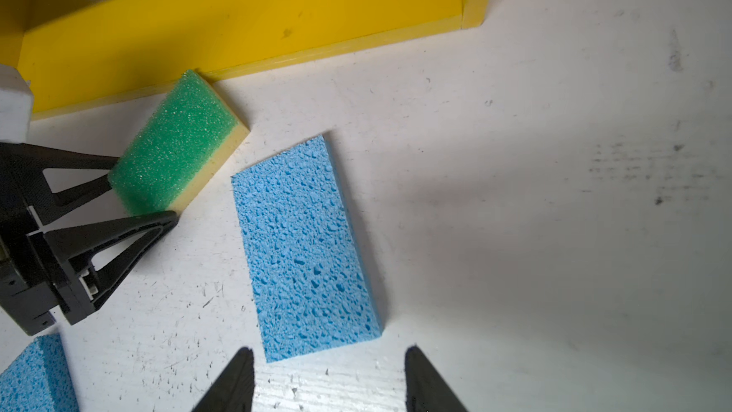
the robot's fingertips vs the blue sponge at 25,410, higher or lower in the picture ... higher
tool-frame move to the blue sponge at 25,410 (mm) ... left by 257, down by 170 and forward by 80
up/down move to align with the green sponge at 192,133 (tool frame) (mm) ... up by 32
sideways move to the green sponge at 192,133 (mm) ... left by 103
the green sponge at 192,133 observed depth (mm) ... 218
